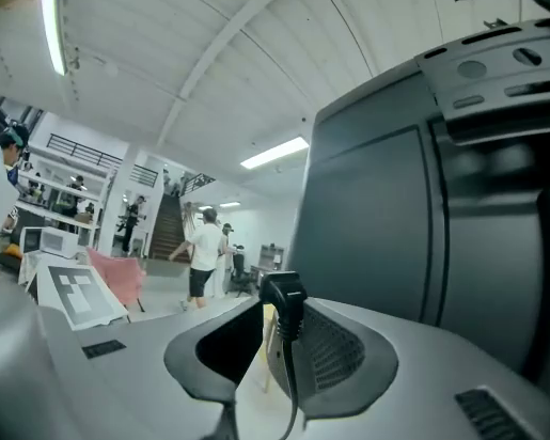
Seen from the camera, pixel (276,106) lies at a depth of 167 cm.
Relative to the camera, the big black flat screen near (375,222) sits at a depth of 19 cm.
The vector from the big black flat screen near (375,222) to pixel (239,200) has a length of 539 cm.
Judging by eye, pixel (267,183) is 399 cm from the camera.
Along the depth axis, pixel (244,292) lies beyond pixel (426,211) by 374 cm.
